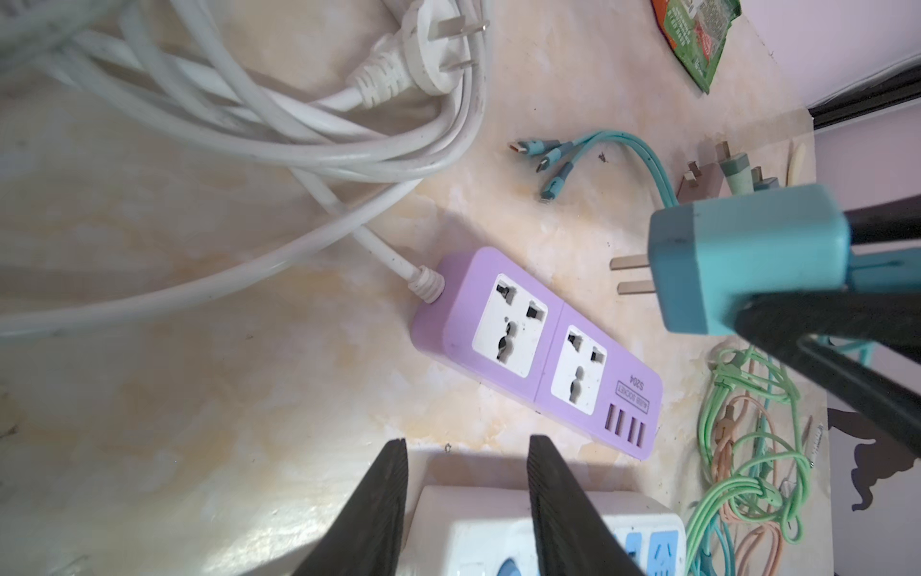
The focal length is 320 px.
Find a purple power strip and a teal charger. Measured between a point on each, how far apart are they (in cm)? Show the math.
Purple power strip: at (615, 409), depth ≈ 17.7 cm
Teal charger: at (734, 248), depth ≈ 9.3 cm
Gap across the image ≈ 7.6 cm
Depth gap = 17.7 − 9.3 = 8.4 cm
Total distance = √(gap across the image² + depth gap²) = √(7.6² + 8.4²) = 11.3 cm
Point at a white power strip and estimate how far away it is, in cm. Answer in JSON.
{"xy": [471, 529], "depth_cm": 12.7}
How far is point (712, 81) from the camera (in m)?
0.348
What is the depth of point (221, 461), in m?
0.111
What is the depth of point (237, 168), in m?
0.117
